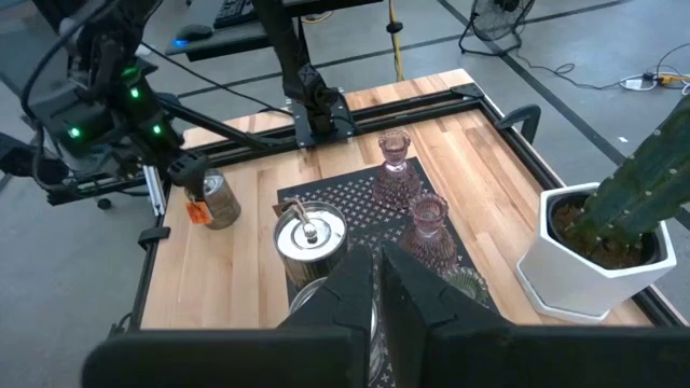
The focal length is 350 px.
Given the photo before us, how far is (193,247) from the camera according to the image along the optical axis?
656 mm

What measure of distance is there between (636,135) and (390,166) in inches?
81.71

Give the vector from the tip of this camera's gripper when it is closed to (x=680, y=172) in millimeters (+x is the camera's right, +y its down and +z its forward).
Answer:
(276, -38, 184)

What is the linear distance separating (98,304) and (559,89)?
2.838m

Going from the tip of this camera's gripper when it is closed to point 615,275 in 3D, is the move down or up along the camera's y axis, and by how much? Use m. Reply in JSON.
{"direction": "down", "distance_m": 0.065}

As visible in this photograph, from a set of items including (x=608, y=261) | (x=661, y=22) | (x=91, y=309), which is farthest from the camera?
(x=661, y=22)

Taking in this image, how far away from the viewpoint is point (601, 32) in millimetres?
2598

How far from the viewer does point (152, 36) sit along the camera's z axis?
333.0 cm

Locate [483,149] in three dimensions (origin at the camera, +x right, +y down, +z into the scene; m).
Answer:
(0.292, -0.096, 0.718)

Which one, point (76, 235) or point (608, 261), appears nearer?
point (608, 261)

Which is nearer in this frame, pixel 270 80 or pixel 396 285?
pixel 396 285

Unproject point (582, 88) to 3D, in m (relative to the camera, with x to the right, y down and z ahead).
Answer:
(1.517, -0.676, 2.182)

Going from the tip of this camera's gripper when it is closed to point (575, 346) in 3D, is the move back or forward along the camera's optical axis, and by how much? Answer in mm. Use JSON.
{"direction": "back", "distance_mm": 74}

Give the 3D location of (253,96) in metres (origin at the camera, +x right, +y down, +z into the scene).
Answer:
(-0.645, -0.730, 2.560)

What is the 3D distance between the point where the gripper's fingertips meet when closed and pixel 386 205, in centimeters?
37.2

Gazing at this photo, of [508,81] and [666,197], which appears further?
[508,81]

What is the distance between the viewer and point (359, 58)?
2786 mm

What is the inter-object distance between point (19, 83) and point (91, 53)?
1718 millimetres

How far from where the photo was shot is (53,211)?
2112 millimetres

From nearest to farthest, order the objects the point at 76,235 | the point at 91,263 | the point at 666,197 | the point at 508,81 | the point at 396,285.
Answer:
the point at 396,285, the point at 666,197, the point at 91,263, the point at 76,235, the point at 508,81

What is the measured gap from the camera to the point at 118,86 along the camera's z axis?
0.434 meters

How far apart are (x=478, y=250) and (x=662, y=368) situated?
0.567 metres

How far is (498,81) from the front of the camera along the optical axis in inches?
92.80

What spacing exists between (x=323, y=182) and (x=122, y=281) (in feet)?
5.246

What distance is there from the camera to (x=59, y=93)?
16.02 inches

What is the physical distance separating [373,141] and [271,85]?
2055 mm

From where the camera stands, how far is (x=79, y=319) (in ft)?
5.133
